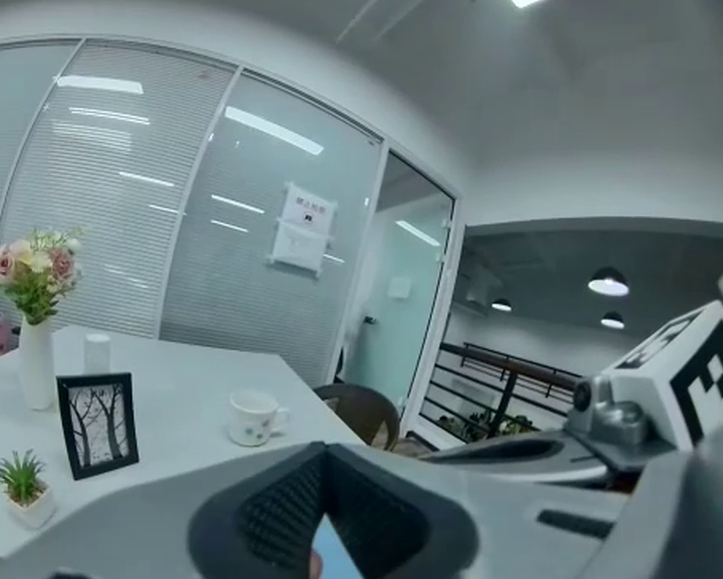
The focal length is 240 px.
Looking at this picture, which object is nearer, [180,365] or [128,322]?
[180,365]

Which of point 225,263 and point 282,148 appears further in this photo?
point 282,148

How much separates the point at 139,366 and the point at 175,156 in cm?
106.2

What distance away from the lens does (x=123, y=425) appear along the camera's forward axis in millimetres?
217

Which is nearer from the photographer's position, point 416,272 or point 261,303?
point 261,303

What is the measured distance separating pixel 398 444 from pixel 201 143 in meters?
2.588

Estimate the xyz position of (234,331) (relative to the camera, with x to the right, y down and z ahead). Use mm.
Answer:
(-697, 224, 1193)

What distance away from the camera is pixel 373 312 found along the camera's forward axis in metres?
2.738

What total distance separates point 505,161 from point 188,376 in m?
2.816

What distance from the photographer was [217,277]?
1.127 meters

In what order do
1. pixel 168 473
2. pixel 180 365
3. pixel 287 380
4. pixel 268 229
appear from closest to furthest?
pixel 168 473
pixel 180 365
pixel 287 380
pixel 268 229

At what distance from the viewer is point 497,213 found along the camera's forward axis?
2023mm

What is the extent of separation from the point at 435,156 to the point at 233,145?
5.426 feet

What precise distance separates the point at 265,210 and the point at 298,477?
1388mm

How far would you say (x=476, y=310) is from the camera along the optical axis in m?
5.310

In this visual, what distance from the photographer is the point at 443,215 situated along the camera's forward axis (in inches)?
89.11

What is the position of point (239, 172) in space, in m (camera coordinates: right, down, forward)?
(-0.639, -0.660, 1.159)

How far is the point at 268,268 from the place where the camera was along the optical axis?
4.225ft

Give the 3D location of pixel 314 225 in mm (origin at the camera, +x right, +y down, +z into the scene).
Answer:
(-278, -398, 1433)

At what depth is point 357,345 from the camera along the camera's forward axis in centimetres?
279.4

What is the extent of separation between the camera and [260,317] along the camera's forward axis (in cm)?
127.6

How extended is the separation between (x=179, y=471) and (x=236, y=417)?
0.145 m

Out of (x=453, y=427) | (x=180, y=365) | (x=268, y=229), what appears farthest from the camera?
(x=453, y=427)
